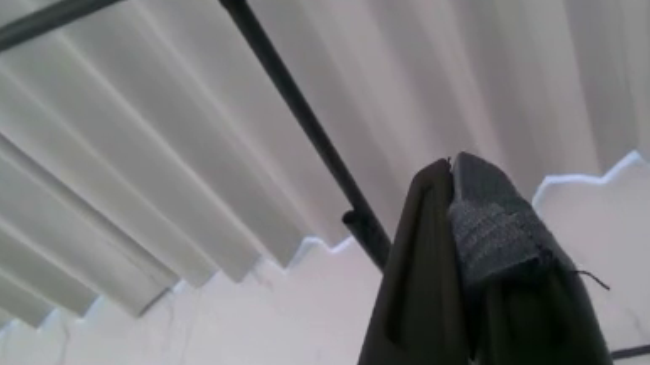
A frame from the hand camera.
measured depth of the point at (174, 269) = 191.1 cm
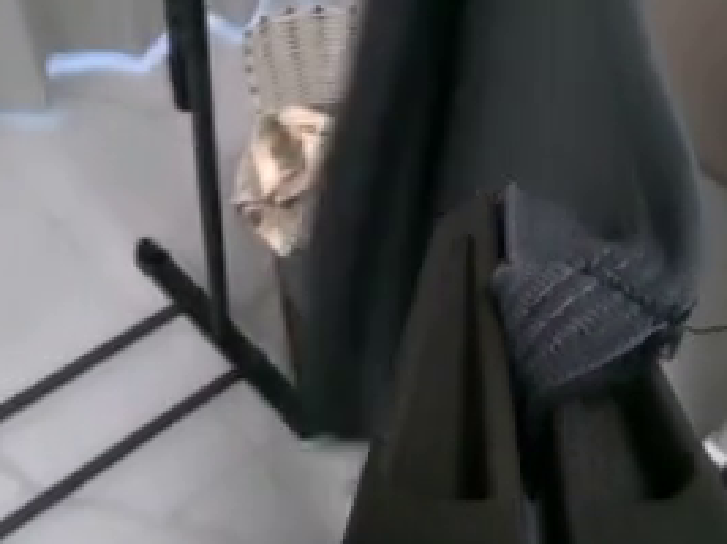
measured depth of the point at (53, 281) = 133.3 cm
